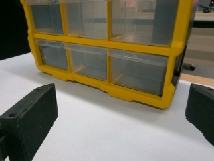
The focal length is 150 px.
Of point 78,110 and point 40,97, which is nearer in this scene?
point 40,97

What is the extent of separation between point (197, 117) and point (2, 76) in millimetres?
510

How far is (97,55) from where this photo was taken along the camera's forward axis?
319mm

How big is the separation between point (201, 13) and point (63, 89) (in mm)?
1341

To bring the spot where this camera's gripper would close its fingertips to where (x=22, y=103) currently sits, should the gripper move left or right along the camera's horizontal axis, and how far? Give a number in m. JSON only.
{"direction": "left", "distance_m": 0.051}

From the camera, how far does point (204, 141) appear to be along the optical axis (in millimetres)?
210

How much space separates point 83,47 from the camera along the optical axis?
320 mm

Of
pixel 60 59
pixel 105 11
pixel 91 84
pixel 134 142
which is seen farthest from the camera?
pixel 60 59

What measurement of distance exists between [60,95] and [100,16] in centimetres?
19.1

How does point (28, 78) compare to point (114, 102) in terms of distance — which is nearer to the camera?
point (114, 102)

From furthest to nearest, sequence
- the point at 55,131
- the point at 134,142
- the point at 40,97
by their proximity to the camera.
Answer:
1. the point at 55,131
2. the point at 134,142
3. the point at 40,97

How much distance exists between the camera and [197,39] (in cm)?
121.9

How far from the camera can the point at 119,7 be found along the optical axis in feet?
0.825

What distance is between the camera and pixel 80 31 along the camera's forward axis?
0.319 m

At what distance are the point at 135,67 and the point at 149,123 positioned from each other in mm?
106

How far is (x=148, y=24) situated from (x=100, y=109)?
0.577 feet

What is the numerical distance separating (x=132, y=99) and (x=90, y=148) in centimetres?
13.1

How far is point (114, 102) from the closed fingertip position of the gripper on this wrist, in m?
0.197

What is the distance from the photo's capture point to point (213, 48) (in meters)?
1.182

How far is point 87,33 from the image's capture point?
311 mm

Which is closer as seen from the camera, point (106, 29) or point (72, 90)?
point (106, 29)

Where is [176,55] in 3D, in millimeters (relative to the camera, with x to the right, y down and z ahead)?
(108, -39, 223)

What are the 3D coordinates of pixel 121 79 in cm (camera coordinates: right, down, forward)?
(3.1, -0.2, 31.1)

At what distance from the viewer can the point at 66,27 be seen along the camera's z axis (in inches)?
13.20

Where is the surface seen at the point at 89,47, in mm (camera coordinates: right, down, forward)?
(-36, -71, 312)

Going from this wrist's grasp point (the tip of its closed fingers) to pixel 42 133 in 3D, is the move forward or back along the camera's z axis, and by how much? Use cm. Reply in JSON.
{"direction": "back", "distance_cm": 3.4}

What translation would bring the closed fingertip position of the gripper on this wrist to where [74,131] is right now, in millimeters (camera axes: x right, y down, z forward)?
(-62, 76, 122)
